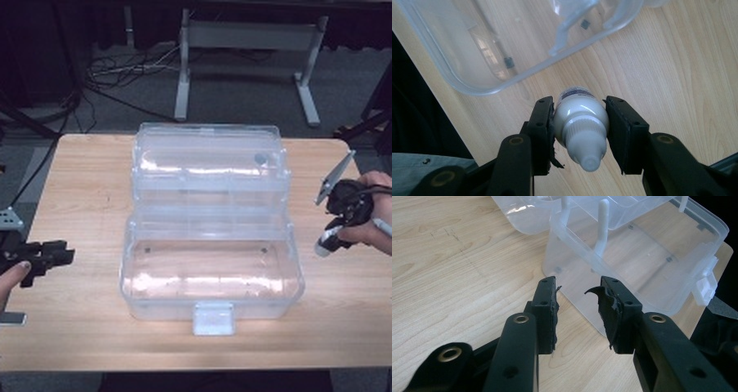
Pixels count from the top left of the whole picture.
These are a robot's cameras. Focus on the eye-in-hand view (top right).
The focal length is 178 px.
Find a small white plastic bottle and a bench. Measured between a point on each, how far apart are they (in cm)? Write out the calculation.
Small white plastic bottle: at (580, 122), depth: about 7.7 cm
Bench: at (656, 64), depth: about 26.0 cm
Gap in the image plane: about 14.2 cm
Depth gap = 26.0 - 7.7 = 18.3 cm
Total distance = sqrt(gap in the image plane^2 + depth gap^2) = sqrt(14.2^2 + 18.3^2) = 23.2 cm
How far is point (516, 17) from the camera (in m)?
0.24
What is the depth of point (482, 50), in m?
0.24
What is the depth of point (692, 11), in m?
0.25
